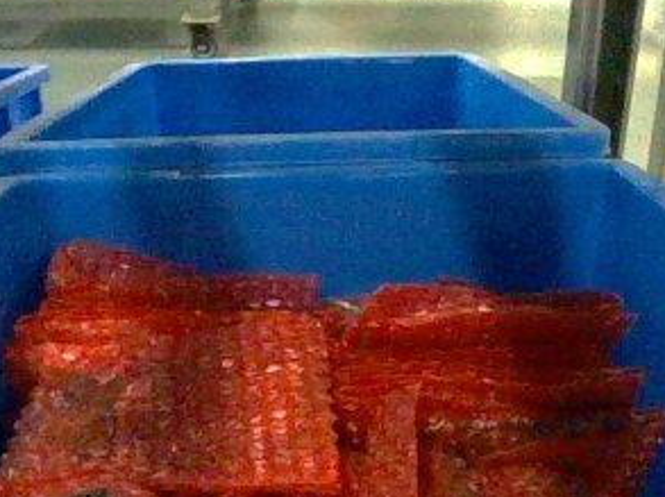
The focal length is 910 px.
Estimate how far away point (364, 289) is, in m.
0.53
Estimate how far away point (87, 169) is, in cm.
49.7
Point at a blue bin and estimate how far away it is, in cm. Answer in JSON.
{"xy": [243, 112], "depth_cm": 95.3}
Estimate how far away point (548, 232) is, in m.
0.53
